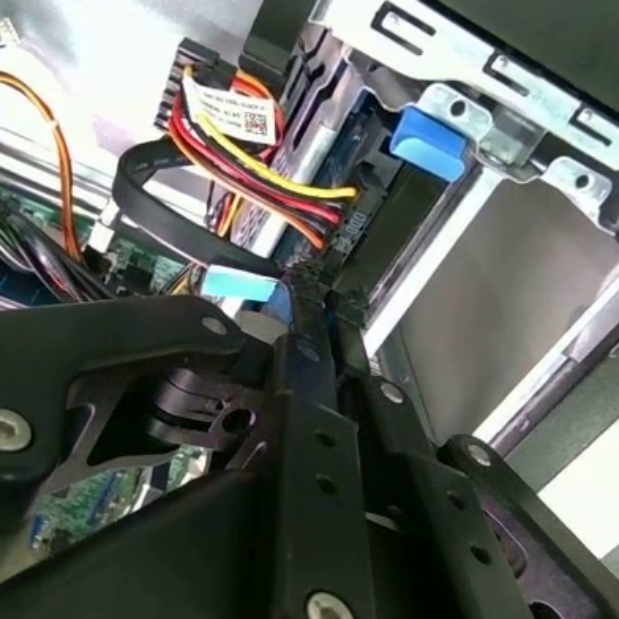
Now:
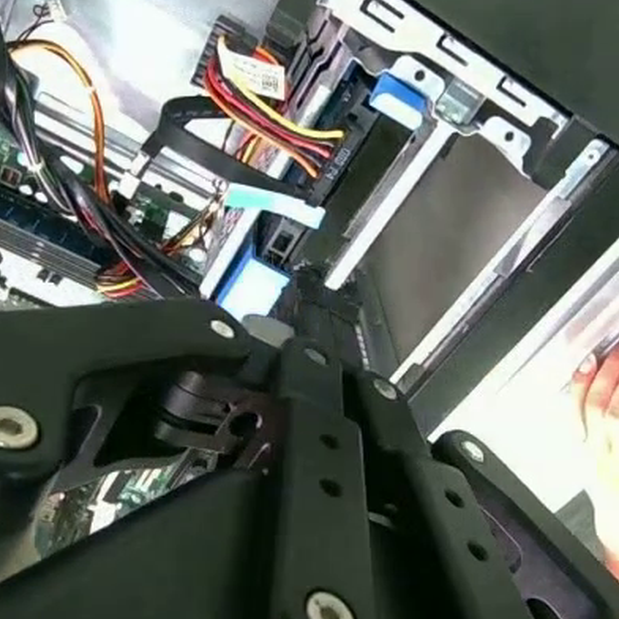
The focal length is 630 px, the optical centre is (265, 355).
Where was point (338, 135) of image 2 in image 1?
[349, 193]
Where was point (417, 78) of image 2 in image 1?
[454, 112]
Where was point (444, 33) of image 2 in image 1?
[494, 52]
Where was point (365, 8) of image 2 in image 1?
[379, 24]
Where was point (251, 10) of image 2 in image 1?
[237, 17]
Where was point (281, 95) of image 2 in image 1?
[272, 136]
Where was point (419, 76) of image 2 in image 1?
[457, 109]
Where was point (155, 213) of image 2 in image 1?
[141, 259]
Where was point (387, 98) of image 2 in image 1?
[414, 143]
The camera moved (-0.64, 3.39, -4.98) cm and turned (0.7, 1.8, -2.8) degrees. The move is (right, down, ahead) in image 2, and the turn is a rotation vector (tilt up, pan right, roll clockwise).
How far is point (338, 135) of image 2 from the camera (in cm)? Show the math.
Same point in image 1: (349, 193)
Lens distortion: small
Corrected for the turn = (349, 193) rotated by (-0.7, -1.8, 2.8) degrees = (336, 206)
Shift in y = 206 - 135 = 71 px
Pixels from centre = 206 - 355 = -149 px
Depth = (focal length * move down - pixels from centre * move ahead) / shift = (630 * 3.39 - (-149) * (-4.98)) / 71 = (2135.7 - 742.02) / 71 = 1393.68 / 71 = 19.6 cm
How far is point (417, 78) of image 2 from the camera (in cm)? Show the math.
Same point in image 1: (454, 112)
Lens distortion: small
Corrected for the turn = (454, 112) rotated by (-0.7, -1.8, 2.8) degrees = (443, 132)
Shift in y = 132 - 78 = 54 px
Pixels from centre = 132 - 355 = -223 px
Depth = (focal length * move down - pixels from centre * move ahead) / shift = (630 * 3.39 - (-223) * (-4.98)) / 54 = (2135.7 - 1110.54) / 54 = 1025.16 / 54 = 19.0 cm
